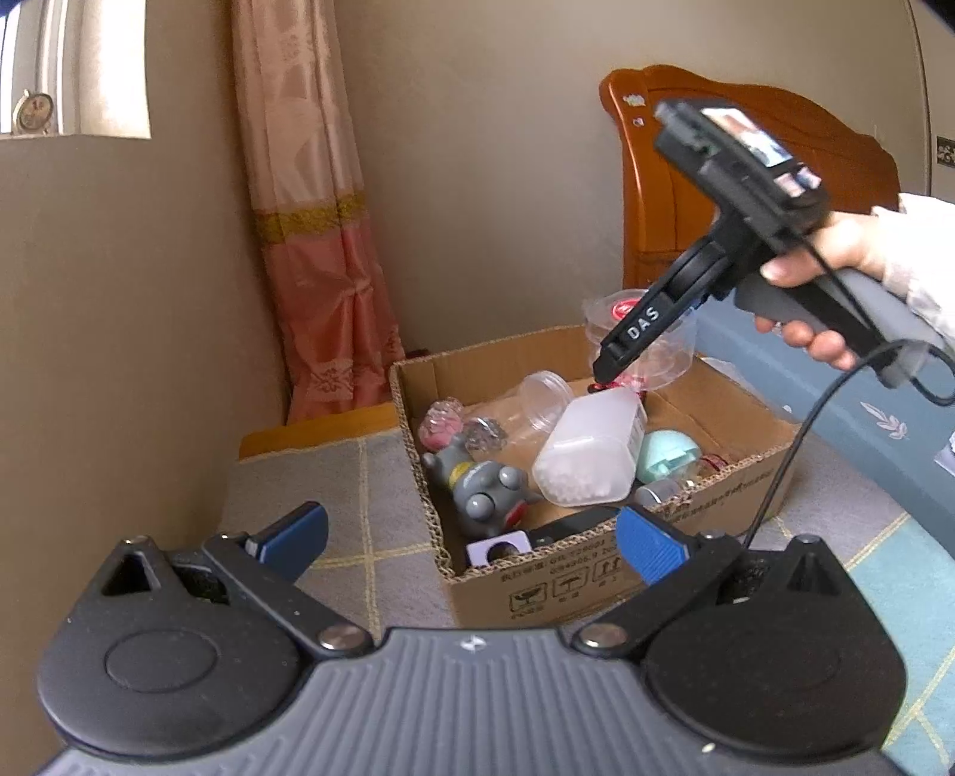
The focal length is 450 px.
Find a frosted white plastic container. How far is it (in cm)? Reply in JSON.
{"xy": [592, 454], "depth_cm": 27.6}
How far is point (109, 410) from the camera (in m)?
0.27
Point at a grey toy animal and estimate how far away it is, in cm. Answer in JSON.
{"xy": [483, 489], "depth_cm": 27.5}
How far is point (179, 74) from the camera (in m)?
0.38
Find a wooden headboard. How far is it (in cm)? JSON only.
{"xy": [687, 197], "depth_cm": 102.5}
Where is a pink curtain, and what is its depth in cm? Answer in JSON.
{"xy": [317, 238], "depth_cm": 74.2}
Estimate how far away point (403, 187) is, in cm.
104.1
